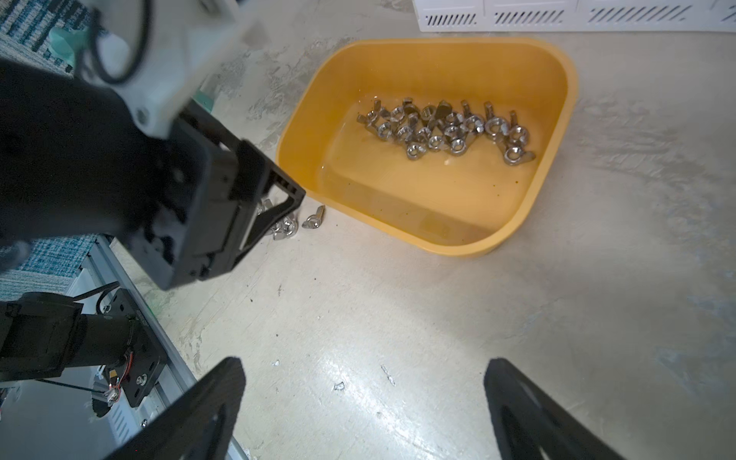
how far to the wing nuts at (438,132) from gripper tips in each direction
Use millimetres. Right by 78mm, then up by 49mm, then forward by 228mm
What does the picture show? A robot workspace with small shiny metal fasteners in a container on a table, a few more lying outside it, and black robot parts around the edges.
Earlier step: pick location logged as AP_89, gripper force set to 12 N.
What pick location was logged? The logged pick location was AP_89.
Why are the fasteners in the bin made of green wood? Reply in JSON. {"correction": "The fasteners in the bin are not green wood; they are shiny, silver-coloured metal."}
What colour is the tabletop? Mostly grey
